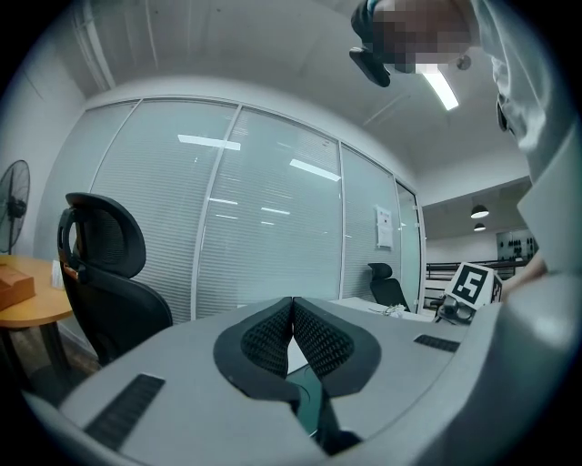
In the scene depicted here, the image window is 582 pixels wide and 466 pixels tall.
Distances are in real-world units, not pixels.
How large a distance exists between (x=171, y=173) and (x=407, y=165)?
13.107ft

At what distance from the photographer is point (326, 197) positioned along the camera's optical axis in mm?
1276

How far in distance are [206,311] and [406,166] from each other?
3.954 m

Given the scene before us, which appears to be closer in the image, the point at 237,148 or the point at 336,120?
the point at 237,148

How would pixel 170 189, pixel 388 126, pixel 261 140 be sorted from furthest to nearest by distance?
pixel 388 126 → pixel 261 140 → pixel 170 189

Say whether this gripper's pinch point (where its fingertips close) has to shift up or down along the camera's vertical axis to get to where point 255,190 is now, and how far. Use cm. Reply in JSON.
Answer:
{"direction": "up", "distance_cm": 37.5}

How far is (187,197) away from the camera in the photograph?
83.6 cm

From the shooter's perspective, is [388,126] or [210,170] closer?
[210,170]

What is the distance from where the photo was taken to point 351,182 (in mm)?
1460

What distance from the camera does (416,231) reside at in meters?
2.127

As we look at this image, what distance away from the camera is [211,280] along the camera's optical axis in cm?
82.3

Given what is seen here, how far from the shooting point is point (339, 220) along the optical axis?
1.299m

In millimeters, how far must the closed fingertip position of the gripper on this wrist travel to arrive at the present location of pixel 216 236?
933

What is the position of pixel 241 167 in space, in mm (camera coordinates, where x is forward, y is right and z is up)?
(1010, -408, 522)

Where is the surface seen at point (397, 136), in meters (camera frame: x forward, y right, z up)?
(2.252, 2.369, 2.149)

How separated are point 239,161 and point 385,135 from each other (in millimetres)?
2960

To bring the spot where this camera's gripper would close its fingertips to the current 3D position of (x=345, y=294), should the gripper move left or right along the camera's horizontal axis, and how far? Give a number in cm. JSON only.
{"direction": "right", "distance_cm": 50.0}

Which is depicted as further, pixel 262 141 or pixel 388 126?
pixel 388 126

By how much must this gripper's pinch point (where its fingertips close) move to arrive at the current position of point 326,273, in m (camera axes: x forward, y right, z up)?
(1.048, 0.289, -0.313)

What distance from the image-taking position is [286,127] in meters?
1.242

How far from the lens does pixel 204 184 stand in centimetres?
88.8

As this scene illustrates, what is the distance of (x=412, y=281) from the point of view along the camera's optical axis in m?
1.877

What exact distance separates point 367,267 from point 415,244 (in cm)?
160.0

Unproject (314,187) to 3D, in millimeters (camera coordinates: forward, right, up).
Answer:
(1244, 207, 420)

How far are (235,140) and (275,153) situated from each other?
1.248ft

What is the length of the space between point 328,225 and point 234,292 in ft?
3.145

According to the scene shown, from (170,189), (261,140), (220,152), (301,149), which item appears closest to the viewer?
(170,189)
